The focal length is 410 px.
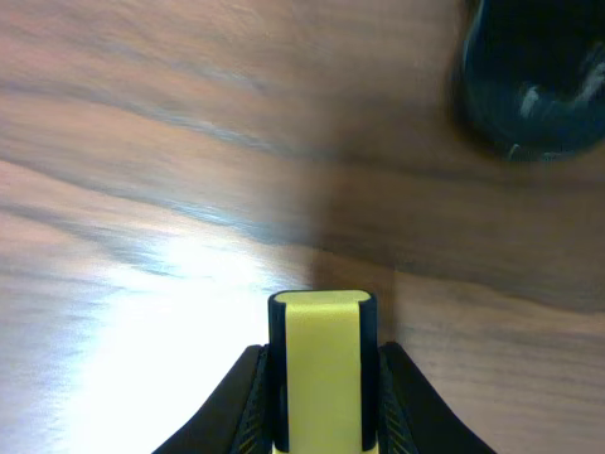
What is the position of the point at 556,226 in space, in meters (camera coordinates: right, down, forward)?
(0.077, 0.000, 0.119)

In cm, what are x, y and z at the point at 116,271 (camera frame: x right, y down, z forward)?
(-5.7, 1.4, 12.9)

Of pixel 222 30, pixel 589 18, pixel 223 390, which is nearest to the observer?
pixel 223 390

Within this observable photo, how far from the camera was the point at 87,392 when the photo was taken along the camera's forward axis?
0.13m

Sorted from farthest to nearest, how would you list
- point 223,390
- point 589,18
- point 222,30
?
point 222,30
point 589,18
point 223,390

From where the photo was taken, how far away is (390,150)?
0.12 m

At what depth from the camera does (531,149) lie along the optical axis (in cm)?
9.9

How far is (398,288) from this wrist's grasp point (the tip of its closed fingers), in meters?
0.04

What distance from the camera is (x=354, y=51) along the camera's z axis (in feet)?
0.38

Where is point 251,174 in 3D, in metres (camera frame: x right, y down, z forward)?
(-0.015, -0.015, 0.122)

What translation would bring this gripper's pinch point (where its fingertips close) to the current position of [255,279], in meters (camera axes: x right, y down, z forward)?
(-0.020, -0.018, 0.032)

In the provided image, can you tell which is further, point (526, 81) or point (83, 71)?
point (83, 71)

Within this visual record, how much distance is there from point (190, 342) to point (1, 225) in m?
0.07

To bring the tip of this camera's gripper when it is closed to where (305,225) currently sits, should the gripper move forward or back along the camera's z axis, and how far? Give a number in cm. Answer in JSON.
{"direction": "forward", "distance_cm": 2.9}

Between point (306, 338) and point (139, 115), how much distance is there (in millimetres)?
83

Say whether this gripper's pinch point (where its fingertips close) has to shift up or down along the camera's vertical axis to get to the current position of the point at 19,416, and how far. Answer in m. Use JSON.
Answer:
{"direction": "down", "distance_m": 0.026}

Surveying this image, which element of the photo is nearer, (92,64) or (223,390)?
(223,390)

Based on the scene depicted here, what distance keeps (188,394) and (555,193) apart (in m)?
0.13

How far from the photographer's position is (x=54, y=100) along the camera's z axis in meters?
0.12

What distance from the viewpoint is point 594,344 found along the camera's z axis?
0.403 ft

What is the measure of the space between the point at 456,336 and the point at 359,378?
0.181 ft

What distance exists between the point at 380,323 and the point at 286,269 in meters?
0.03

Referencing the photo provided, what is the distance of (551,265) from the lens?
120mm

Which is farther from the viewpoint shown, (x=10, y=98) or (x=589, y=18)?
(x=10, y=98)

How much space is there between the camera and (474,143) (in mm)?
117

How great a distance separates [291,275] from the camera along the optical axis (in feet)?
0.41

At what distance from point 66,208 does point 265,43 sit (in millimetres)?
77
